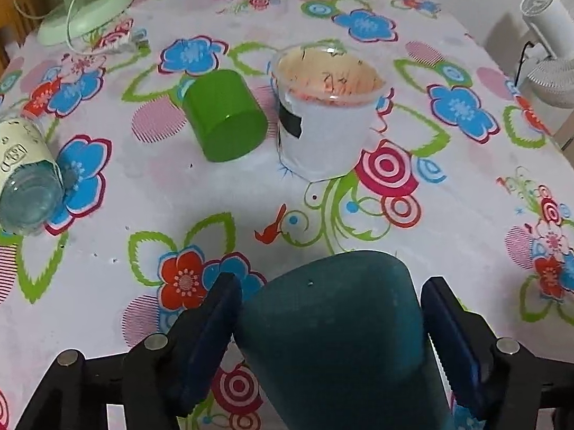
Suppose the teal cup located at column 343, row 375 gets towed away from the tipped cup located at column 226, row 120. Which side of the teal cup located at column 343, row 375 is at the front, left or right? right
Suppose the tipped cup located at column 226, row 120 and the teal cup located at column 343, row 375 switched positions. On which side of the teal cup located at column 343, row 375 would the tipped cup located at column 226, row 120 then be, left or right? right
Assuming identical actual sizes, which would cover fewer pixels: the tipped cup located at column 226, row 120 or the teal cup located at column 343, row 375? the tipped cup
